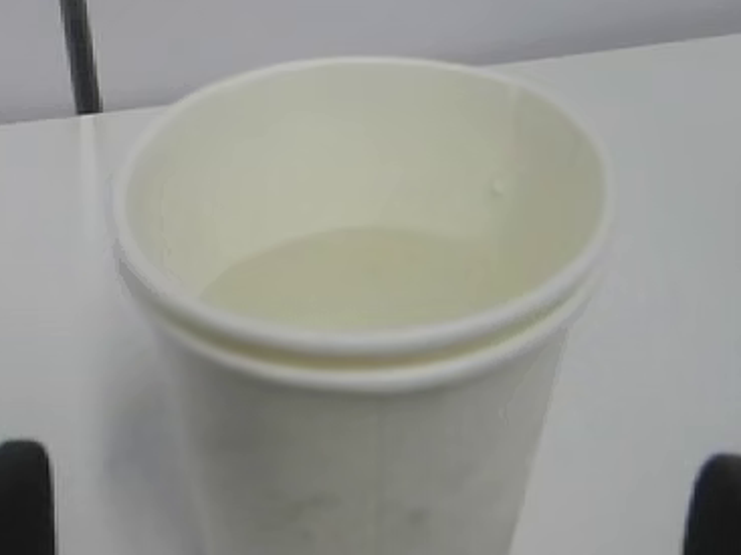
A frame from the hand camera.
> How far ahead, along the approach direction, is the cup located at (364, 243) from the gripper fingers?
2.8 inches
